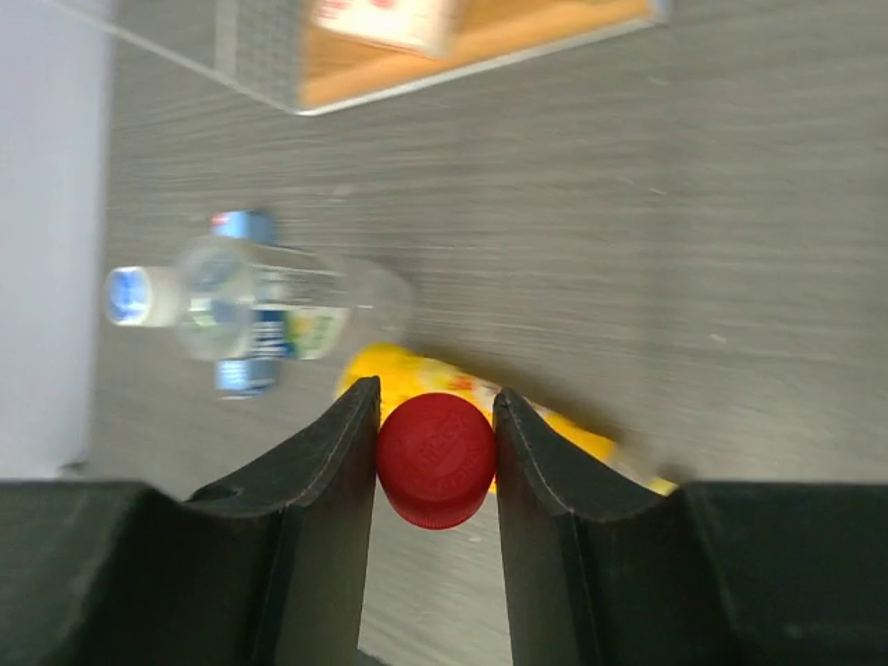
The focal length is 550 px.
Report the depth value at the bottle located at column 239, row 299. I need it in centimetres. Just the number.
28.4
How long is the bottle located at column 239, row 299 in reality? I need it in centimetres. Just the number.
19.6
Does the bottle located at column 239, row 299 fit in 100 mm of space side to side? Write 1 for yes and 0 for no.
1
